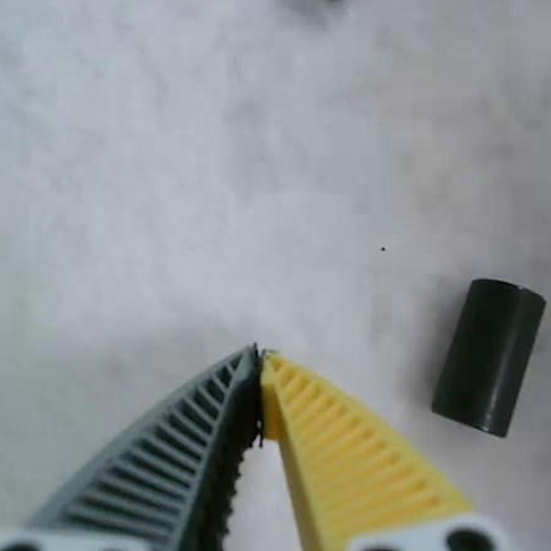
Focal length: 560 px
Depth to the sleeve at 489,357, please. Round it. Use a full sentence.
The depth of the sleeve at 489,357 is 13 cm.
